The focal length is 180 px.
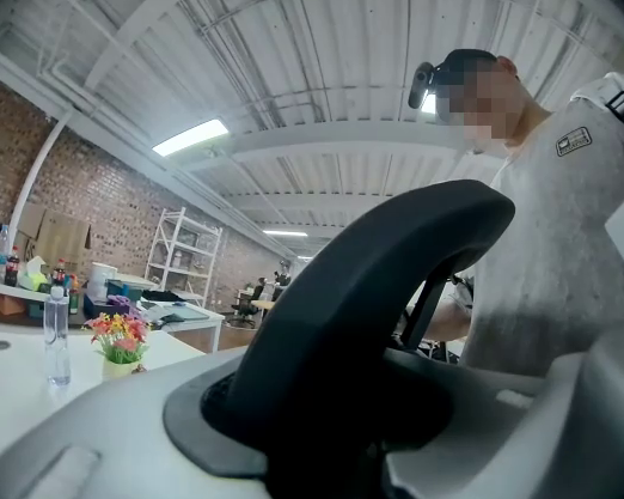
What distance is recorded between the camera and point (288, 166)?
2.85 m

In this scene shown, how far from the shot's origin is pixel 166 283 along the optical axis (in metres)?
2.75

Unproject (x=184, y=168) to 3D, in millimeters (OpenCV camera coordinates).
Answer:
(-2066, -1363, 2462)

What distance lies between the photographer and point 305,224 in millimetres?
5185

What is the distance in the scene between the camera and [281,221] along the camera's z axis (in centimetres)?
497.1

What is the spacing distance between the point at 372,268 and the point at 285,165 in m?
3.12

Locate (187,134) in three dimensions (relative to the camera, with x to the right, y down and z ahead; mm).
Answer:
(-1276, -1212, 1476)

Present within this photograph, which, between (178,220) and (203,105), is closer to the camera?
(203,105)

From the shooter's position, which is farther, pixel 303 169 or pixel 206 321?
pixel 303 169

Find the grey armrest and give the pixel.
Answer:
[101,462]

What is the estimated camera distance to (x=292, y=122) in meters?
1.97

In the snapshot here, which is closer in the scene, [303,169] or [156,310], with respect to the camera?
[156,310]

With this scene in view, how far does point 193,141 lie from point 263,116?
0.88m

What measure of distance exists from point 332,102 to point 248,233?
396.8cm

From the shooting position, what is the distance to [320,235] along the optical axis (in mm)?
4952

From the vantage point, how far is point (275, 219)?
483.2 cm

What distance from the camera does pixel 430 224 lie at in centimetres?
7.7

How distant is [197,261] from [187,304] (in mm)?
2445
